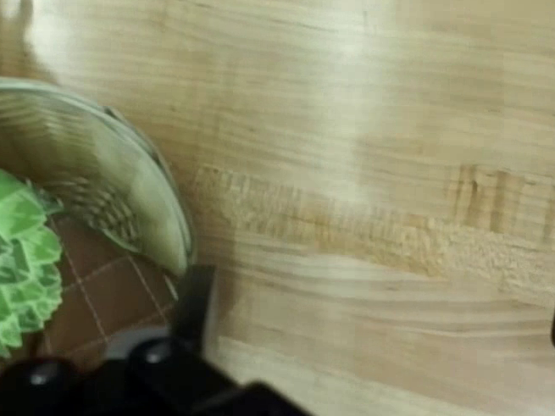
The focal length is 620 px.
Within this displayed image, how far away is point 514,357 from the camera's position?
275 mm

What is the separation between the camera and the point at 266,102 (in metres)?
0.290

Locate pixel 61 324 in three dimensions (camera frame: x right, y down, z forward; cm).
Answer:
(-7.9, 4.2, 22.5)

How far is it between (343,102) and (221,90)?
58 millimetres

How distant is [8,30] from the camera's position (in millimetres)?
312

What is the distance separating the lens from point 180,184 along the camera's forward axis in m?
0.302

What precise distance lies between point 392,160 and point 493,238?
0.184 feet

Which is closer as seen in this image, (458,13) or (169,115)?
(458,13)

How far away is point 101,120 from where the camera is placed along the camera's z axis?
253 mm

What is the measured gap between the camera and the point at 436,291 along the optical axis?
28.1 cm

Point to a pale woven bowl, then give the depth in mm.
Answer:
[70, 146], 279 mm

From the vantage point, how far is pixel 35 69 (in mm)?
312

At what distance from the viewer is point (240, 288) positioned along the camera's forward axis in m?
0.298

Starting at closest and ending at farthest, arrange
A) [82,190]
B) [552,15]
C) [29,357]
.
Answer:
[29,357] < [552,15] < [82,190]

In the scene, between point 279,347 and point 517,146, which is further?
point 279,347

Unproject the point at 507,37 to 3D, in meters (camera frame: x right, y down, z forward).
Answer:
(0.099, -0.073, 0.269)

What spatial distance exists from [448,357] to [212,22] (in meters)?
0.189

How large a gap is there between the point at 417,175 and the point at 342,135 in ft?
0.126
